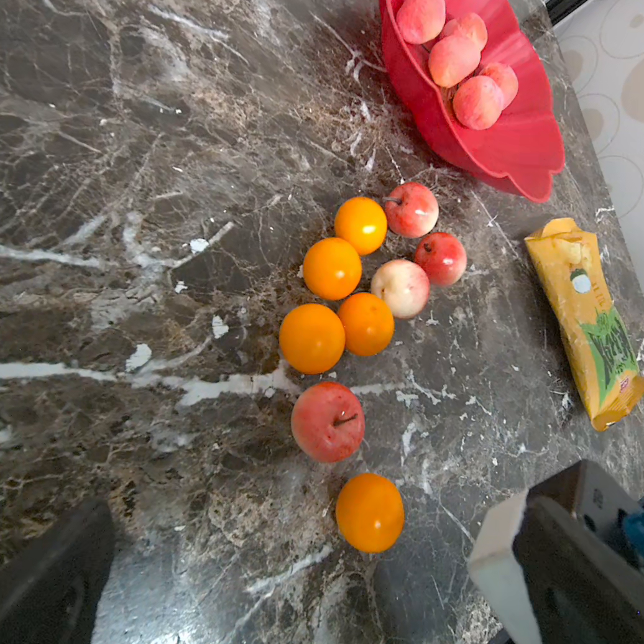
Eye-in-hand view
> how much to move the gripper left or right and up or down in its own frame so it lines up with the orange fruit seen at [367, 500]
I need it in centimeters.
2.5 right, 8.6 down
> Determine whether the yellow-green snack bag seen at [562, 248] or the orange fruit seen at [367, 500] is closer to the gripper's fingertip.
orange fruit
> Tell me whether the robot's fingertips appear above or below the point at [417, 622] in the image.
above
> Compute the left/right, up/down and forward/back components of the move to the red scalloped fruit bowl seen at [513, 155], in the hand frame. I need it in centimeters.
19.7 right, 0.9 up, 36.1 forward
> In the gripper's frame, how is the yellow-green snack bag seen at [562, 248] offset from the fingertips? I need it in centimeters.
25.5 right, 7.4 down, 33.6 forward
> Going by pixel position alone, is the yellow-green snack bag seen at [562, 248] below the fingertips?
no
